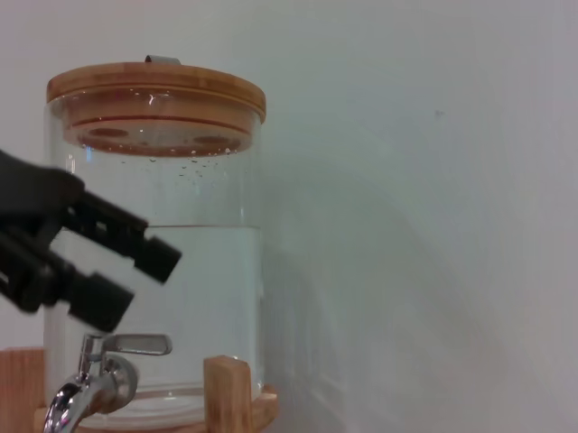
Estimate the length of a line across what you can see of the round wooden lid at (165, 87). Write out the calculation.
Physical size ≈ 13.4 cm
Endpoints: (54, 77), (264, 97)
Apparent size = √((264 - 54)² + (97 - 77)²) = 211 px
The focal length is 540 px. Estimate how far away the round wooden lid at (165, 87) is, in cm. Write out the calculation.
Depth = focal length × physical size / apparent size = 540 × 13.4 / 211 = 34.3 cm
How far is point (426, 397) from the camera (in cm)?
42.4
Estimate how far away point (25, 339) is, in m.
0.71
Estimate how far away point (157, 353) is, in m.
0.28
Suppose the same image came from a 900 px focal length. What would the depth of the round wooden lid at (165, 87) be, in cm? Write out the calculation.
Depth = focal length × physical size / apparent size = 900 × 13.4 / 211 = 57.2 cm
